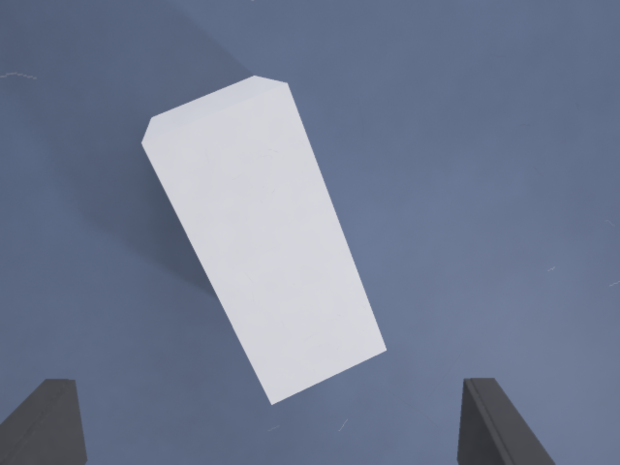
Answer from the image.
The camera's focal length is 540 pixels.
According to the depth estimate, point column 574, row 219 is 0.33m from the camera.
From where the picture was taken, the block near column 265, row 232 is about 0.20m away.
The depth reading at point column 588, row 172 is 0.32m.
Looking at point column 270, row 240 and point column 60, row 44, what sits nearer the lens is point column 270, row 240.
